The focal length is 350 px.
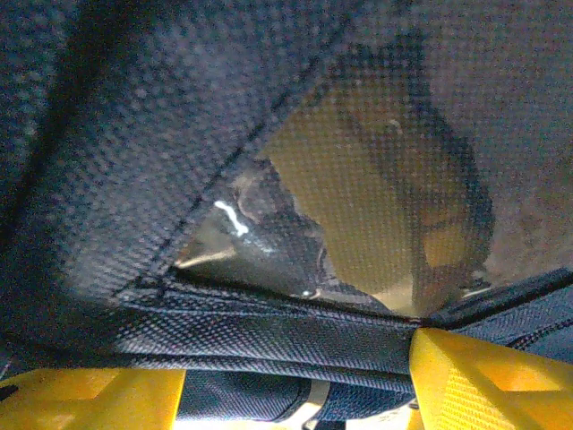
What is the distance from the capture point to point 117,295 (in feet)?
0.205

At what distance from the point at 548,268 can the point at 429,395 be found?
0.042 meters

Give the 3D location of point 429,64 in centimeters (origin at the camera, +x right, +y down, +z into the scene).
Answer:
(2.1, -2.3, 5.2)

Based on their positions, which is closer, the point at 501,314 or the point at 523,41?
the point at 523,41

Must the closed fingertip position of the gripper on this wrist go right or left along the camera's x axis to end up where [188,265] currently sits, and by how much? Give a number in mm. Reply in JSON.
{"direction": "left", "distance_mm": 21}

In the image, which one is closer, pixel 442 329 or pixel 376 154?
pixel 376 154

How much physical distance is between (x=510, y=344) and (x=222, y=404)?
0.283ft

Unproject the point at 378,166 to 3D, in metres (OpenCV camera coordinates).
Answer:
(0.016, -0.009, 0.062)

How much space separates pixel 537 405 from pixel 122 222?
0.075 meters

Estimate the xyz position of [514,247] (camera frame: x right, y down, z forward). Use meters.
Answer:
(0.052, 0.007, 0.079)

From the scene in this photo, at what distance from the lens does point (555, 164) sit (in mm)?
66

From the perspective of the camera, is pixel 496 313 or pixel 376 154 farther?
pixel 496 313

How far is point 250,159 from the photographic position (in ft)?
0.188

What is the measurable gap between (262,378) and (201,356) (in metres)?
0.037

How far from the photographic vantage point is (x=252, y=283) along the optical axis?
0.238 ft

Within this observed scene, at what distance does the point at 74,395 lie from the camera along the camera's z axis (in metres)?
0.064

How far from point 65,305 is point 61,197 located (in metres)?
0.022

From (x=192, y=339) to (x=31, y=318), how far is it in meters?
0.028

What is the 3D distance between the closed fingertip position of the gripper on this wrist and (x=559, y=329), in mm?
77

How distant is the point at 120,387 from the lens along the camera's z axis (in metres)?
0.064

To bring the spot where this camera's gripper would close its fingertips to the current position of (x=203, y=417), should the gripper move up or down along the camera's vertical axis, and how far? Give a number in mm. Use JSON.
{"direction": "down", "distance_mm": 25}

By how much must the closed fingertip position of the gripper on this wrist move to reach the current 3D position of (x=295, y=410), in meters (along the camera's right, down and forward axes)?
(0.000, 0.029, 0.018)

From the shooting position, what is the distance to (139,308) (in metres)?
0.065

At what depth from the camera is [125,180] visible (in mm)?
52

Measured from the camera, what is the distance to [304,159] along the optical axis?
0.196ft
